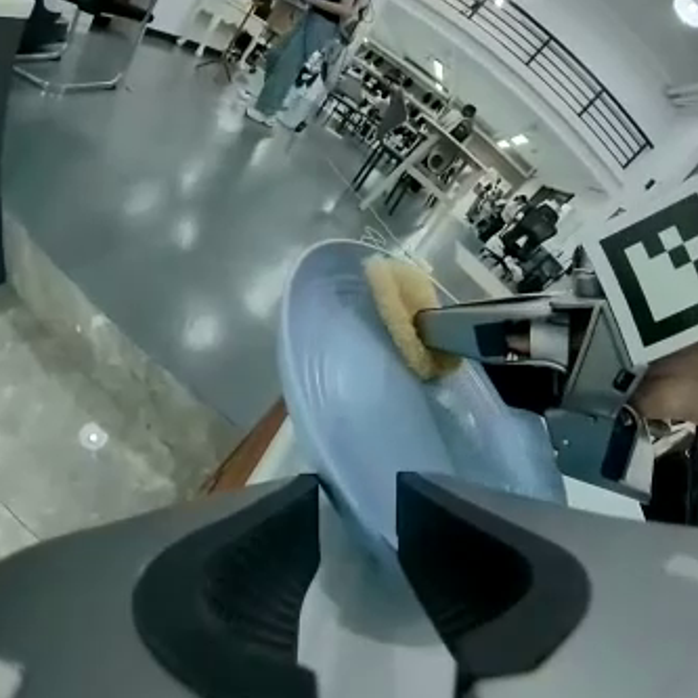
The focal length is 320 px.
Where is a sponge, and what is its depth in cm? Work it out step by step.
Position in the image: (401, 309)
Edge pixels: (392, 257), (435, 377)
Span in the image = sqrt((435 - 392)**2 + (377 - 257)**2) = 127 px
Actual span ~ 8.9 cm
Depth = focal length * actual span / span in the image = 320 * 8.9 / 127 = 22.4 cm
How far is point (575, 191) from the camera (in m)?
4.416
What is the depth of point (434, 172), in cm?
203.9
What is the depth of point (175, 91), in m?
1.628
